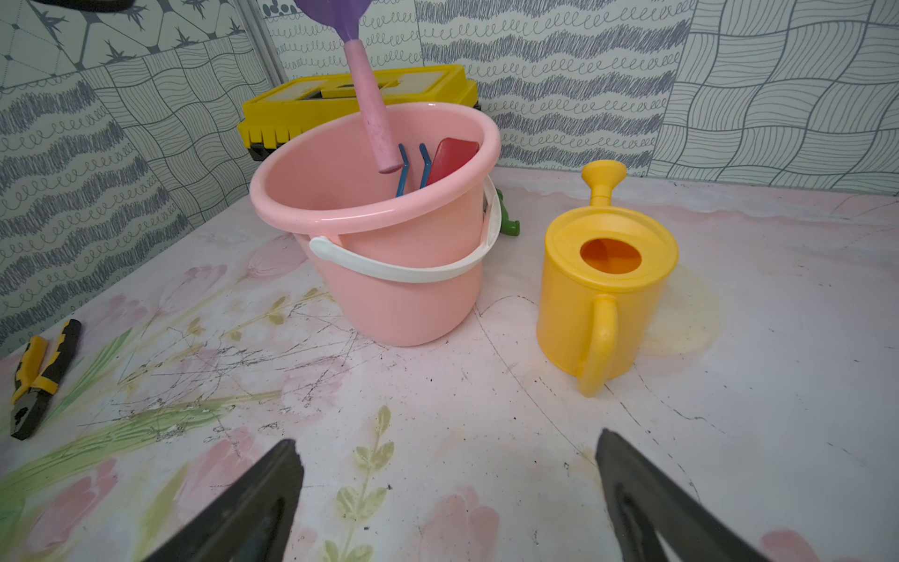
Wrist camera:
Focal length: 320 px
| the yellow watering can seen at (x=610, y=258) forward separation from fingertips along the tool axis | 17 cm |
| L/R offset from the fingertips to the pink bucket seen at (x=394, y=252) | left: 4 cm |
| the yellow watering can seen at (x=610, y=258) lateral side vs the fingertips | right |
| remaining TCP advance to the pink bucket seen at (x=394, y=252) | 15 cm |
